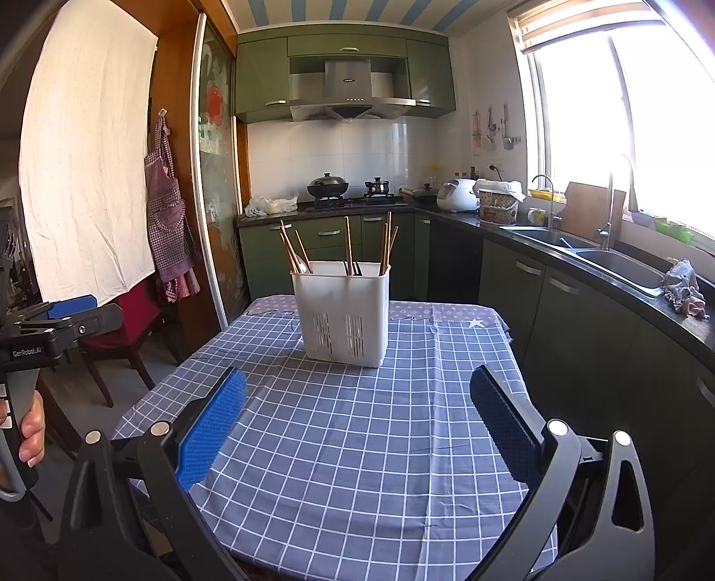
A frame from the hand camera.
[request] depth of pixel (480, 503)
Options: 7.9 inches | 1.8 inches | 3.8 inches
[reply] 7.9 inches
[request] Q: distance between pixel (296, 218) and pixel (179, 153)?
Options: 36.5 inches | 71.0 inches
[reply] 36.5 inches
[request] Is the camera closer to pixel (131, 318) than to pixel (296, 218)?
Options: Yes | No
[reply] Yes
